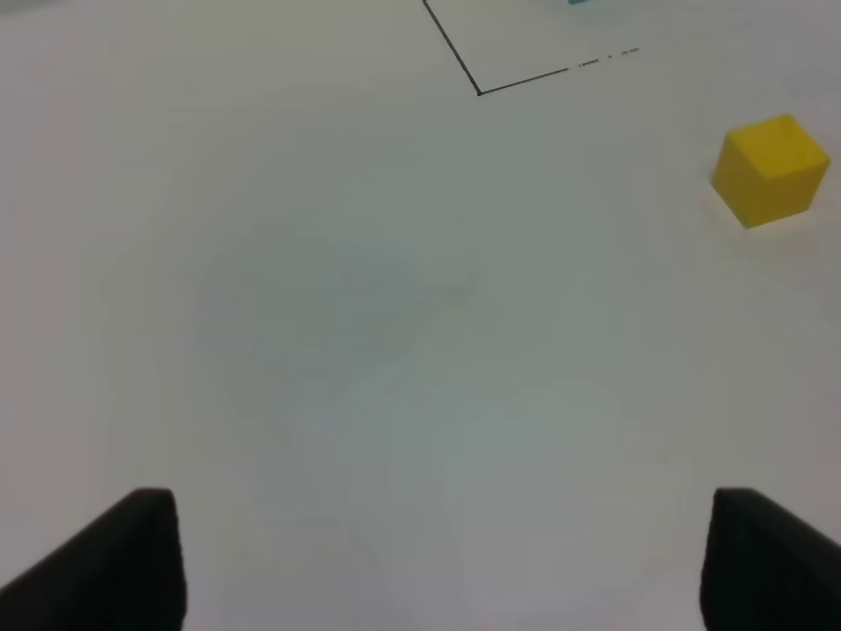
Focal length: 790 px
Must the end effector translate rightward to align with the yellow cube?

yes

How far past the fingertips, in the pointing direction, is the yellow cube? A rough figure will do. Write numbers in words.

thirty-one centimetres

